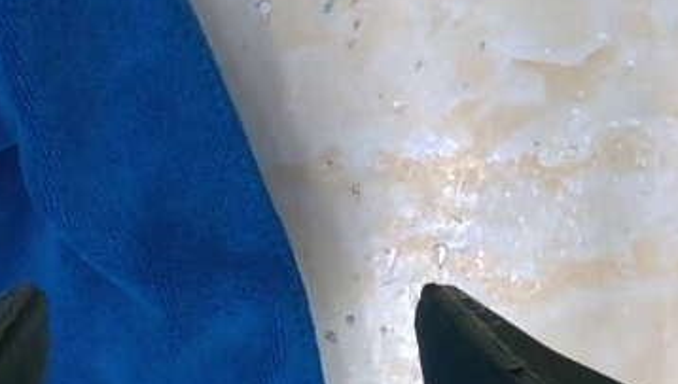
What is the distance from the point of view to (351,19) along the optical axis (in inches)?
8.87

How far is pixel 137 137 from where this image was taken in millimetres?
207

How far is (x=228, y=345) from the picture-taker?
0.221 m

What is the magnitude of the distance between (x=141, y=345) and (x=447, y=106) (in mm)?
108

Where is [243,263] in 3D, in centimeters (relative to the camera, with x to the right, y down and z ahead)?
(-2.6, 1.9, 21.5)

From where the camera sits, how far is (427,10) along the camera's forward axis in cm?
22.6

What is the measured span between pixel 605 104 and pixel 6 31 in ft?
0.523

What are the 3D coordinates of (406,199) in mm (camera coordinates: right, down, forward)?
(18, 2, 233)

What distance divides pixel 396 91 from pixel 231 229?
60 mm

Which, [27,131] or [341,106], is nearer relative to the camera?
[27,131]

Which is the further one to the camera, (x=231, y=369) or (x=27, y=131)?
(x=231, y=369)

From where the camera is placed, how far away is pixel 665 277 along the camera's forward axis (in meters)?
0.242

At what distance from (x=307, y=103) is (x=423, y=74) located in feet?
0.107

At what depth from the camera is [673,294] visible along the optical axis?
0.796 ft

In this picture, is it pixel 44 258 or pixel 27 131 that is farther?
pixel 44 258

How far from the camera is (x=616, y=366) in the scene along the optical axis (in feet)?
0.802

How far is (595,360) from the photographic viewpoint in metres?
0.244

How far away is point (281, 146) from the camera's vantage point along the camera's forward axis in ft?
0.751

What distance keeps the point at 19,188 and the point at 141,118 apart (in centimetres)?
4.0

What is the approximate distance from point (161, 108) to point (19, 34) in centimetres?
3.9

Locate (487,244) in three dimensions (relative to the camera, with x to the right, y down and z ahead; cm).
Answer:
(4.1, 1.5, 23.7)
